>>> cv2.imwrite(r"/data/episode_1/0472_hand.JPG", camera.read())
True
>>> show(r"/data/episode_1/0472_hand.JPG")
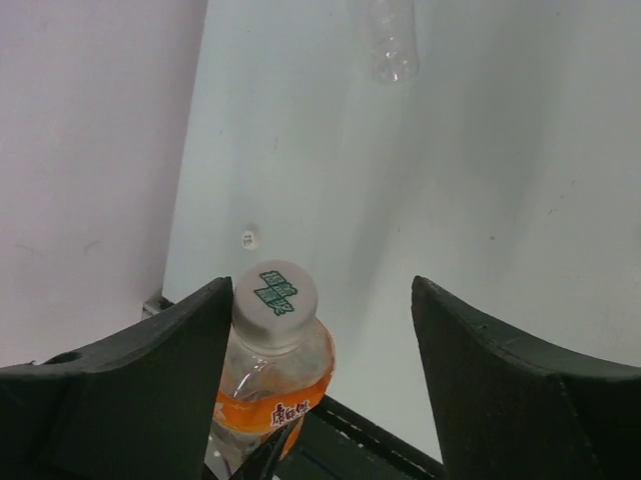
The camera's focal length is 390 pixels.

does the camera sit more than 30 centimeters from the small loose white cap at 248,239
Yes
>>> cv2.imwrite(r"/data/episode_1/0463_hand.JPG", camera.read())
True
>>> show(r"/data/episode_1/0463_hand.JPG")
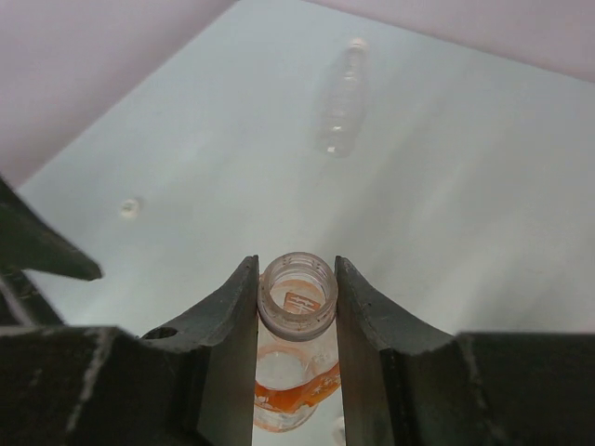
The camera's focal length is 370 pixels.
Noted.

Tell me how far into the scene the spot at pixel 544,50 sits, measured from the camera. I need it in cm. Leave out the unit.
52.7
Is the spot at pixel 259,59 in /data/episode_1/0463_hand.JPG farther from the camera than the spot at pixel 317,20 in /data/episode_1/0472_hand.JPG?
Yes
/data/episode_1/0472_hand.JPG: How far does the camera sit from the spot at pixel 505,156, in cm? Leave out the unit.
38.8
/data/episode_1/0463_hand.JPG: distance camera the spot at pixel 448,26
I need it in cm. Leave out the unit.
59.1
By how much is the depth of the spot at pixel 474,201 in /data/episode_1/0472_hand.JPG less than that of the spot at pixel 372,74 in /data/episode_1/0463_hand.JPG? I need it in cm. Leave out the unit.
18.9
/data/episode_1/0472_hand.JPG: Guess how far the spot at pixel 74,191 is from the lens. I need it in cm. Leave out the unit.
66.3
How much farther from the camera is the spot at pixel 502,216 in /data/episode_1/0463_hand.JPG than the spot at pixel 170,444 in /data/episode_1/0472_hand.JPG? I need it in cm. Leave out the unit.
34.4
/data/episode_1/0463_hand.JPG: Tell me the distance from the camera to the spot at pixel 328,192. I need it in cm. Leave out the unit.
50.0
